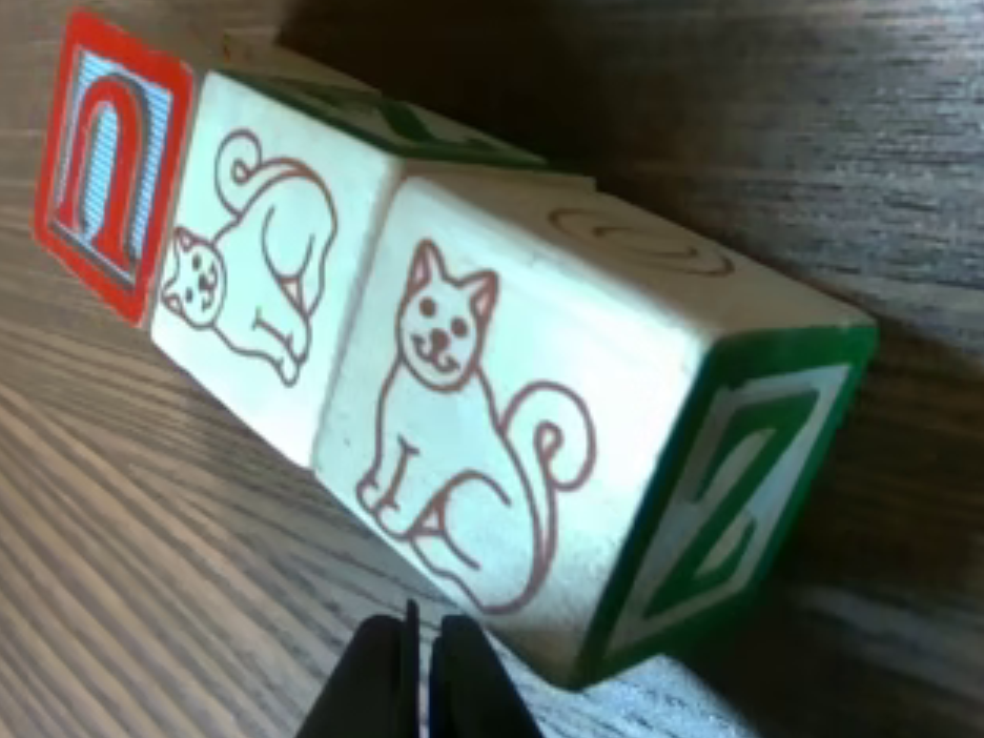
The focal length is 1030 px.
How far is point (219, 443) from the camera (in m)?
0.153
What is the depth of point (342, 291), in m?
0.088
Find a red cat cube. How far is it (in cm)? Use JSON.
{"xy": [597, 380], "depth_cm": 7.0}
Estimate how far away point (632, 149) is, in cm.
10.2
